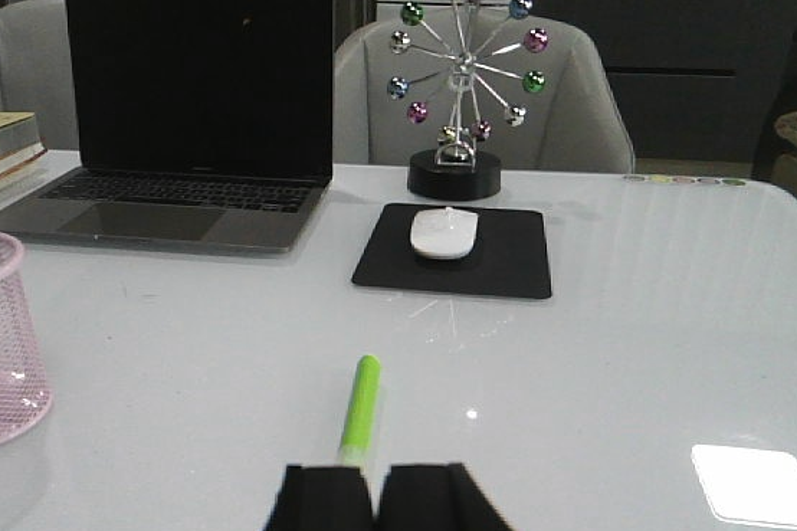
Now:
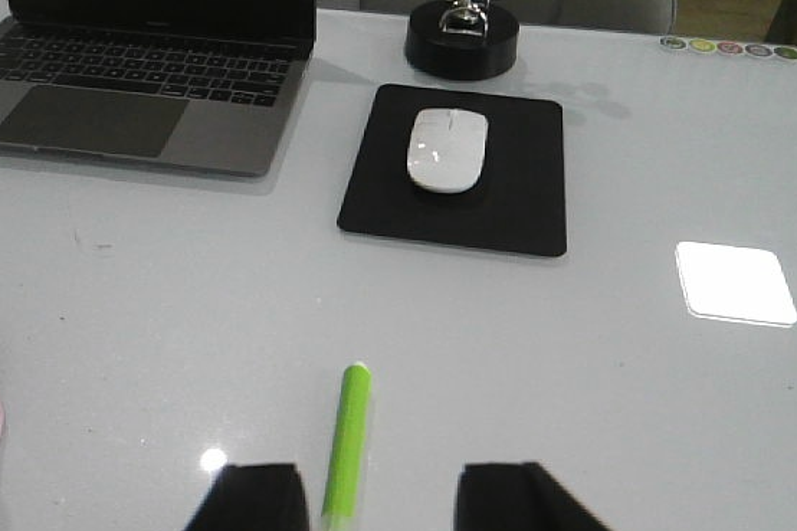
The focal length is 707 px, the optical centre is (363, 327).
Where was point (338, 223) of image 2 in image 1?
[352, 281]
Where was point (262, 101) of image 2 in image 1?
[288, 210]
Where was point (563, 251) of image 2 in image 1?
[548, 295]
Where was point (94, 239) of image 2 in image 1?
[140, 292]
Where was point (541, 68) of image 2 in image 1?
[523, 193]
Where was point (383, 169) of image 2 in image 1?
[389, 247]
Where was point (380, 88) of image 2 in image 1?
[386, 205]
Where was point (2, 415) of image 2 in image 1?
[51, 395]
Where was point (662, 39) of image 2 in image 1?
[625, 176]
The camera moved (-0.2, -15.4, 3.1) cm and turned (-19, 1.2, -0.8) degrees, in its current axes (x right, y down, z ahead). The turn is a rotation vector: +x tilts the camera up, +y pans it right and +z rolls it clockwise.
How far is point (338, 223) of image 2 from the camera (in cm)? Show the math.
Match in image 1: (352, 281)
Lens distortion: small
Corrected for the turn = (352, 281) rotated by (19, -1.2, 0.8) degrees = (338, 31)
Shift in y = 31 - 223 = -192 px
Pixels from centre = 31 - 327 = -296 px
Depth = (focal length * move down - pixels from centre * move ahead) / shift = (707 * (-15.4) - (-296) * 3.1) / (-192) = (-10887.8 - (-917.6)) / (-192) = -9970.2 / (-192) = 51.9 cm
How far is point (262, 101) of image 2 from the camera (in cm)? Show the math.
Match in image 1: (288, 210)
Lens distortion: small
Corrected for the turn = (288, 210) rotated by (19, -1.2, 0.8) degrees = (266, -57)
Shift in y = -57 - 101 = -158 px
Pixels from centre = -57 - 327 = -384 px
Depth = (focal length * move down - pixels from centre * move ahead) / shift = (707 * (-15.4) - (-384) * 3.1) / (-158) = (-10887.8 - (-1190.4)) / (-158) = -9697.4 / (-158) = 61.4 cm
